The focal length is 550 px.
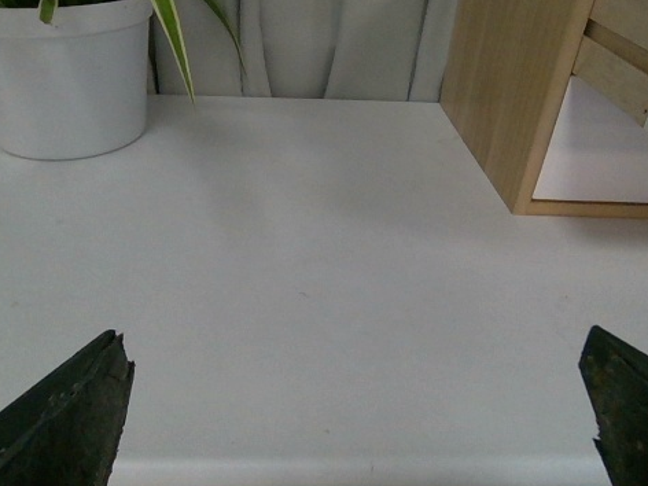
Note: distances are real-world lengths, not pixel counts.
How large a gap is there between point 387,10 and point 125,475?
518 mm

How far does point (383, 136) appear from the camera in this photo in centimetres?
57.0

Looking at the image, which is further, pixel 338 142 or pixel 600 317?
pixel 338 142

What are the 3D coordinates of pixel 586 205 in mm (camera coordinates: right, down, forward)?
(209, -30, 445)

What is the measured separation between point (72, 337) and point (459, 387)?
0.215m

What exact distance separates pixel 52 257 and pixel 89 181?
0.109 m

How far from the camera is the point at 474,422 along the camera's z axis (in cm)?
27.3

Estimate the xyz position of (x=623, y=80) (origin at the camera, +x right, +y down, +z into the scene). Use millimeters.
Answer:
(174, -95, 326)

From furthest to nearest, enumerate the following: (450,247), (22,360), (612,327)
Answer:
(450,247) → (612,327) → (22,360)

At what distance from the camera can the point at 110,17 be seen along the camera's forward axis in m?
0.422

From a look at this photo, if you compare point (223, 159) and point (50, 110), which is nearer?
point (50, 110)

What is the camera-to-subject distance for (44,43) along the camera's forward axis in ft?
1.336

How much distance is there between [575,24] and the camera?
36.4cm

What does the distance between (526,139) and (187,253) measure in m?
0.268

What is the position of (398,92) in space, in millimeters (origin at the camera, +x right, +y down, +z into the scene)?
(88, -178, 654)

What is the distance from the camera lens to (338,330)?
1.055ft

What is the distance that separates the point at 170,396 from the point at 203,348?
3.7 centimetres

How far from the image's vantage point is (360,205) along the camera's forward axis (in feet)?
1.475

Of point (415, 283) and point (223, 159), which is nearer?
point (415, 283)

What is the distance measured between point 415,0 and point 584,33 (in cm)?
25.5

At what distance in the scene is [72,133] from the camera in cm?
46.4

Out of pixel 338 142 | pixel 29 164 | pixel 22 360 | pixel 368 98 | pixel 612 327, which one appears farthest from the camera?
pixel 368 98

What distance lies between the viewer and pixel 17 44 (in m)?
0.403
